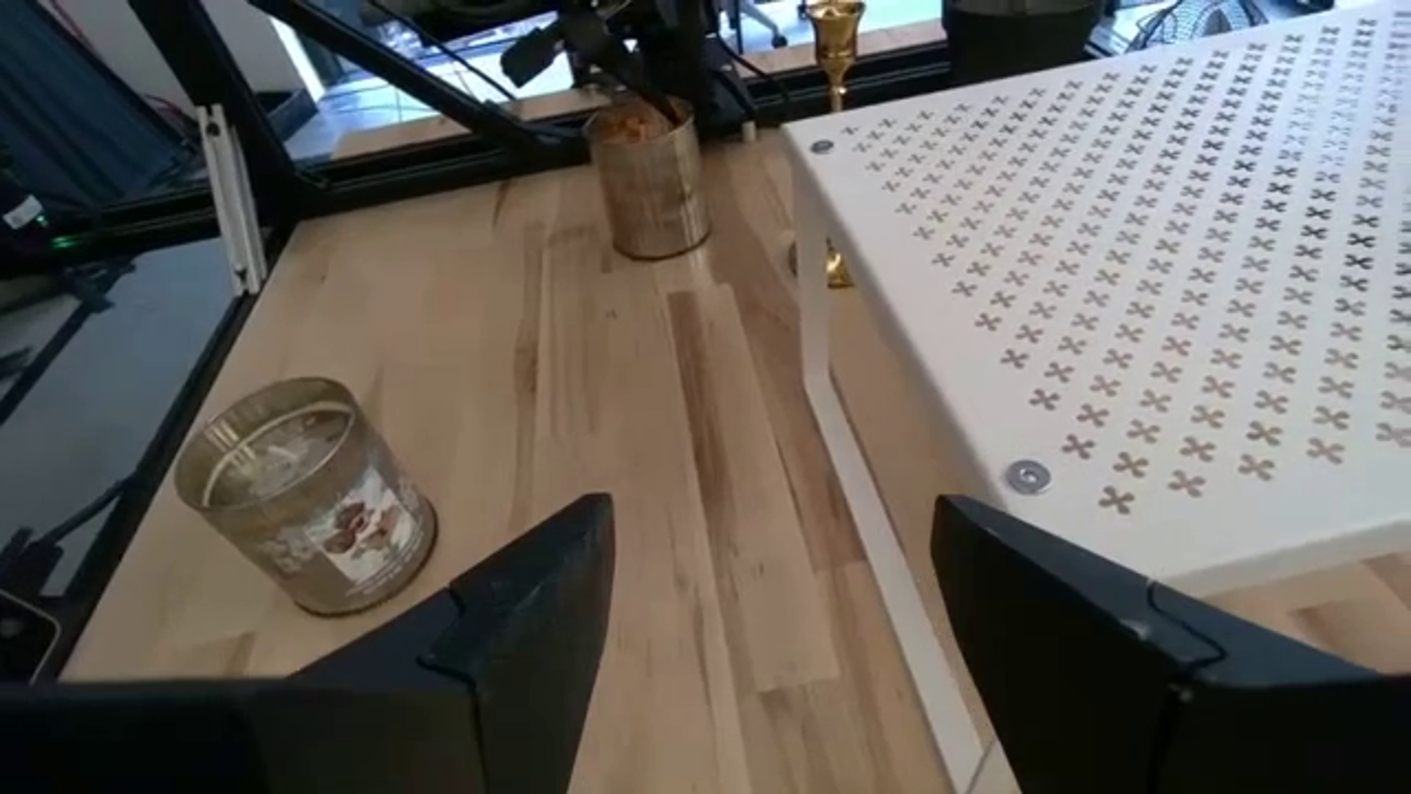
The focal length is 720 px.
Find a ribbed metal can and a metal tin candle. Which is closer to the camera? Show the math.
Ribbed metal can: pixel (644, 151), depth: about 46.6 cm
Metal tin candle: pixel (292, 481), depth: about 28.8 cm
Comparison: 28.8 < 46.6
Closer: metal tin candle
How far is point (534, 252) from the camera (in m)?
0.551
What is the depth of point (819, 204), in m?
0.268
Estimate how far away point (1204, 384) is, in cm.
17.4
